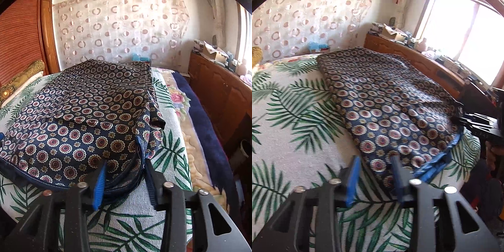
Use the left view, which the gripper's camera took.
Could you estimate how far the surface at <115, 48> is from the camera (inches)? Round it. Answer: 63 in.
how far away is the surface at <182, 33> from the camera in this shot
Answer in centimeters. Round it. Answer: 125 cm.
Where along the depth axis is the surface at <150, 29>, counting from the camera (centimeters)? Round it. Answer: 134 cm.
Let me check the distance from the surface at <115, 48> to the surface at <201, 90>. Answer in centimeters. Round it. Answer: 136 cm.
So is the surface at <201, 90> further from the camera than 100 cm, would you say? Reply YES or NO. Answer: YES.
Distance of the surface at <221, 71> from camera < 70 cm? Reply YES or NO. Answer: NO.
